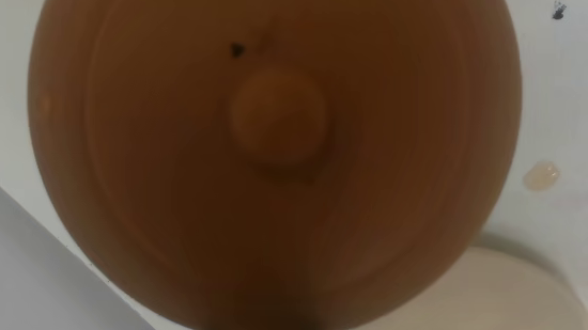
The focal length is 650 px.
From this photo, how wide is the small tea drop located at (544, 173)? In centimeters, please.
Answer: From the image, the width of the small tea drop located at (544, 173) is estimated at 1.2cm.
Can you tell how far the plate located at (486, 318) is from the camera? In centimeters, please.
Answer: The plate located at (486, 318) appears at a camera distance of 27.0cm.
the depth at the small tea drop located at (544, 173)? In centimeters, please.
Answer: The small tea drop located at (544, 173) has a depth from the camera of 22.2cm.
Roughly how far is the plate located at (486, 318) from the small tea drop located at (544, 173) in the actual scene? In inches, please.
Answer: Between the plate located at (486, 318) and the small tea drop located at (544, 173), the distance is 3.0in.
